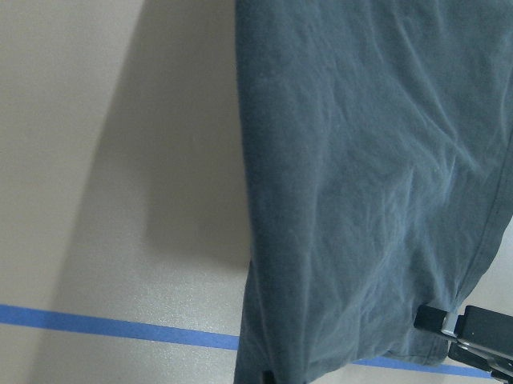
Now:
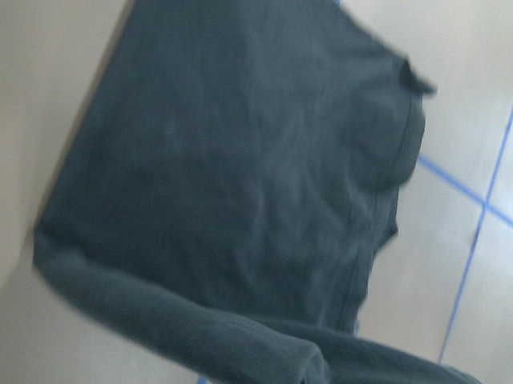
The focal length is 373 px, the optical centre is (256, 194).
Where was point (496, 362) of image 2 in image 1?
out of view
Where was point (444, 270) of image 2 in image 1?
out of view
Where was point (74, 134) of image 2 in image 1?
out of view
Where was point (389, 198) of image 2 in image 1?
out of view
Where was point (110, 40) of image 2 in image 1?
out of view
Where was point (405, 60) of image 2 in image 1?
out of view
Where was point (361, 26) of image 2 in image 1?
out of view
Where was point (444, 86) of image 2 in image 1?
out of view
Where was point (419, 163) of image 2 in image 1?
out of view
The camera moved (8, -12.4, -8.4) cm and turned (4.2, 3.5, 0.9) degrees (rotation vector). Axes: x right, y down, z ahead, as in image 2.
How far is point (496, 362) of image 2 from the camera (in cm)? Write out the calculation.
Same point in image 1: out of view, so can't triangulate
Estimated depth ~ 67.4 cm
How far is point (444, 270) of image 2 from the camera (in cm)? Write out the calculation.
Same point in image 1: out of view, so can't triangulate
Estimated depth ~ 55.2 cm
